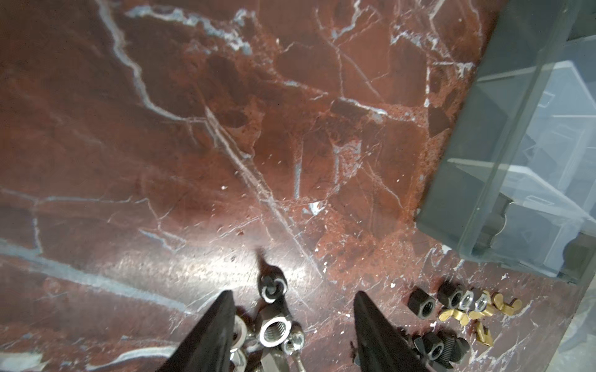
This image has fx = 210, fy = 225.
Q: Is the silver nut at pixel (272, 323) wider than a width of 10 millimetres? Format: JSON
A: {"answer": true}
Q: Is the silver nut at pixel (272, 323) to the right of the black nut at pixel (421, 303) or to the left of it, in the image? Format: JSON
A: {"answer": "left"}
Q: I need to know whether the black nut at pixel (421, 303) is narrow enough for fingers that open to 70 millimetres. Is it? Format: JSON
A: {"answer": true}
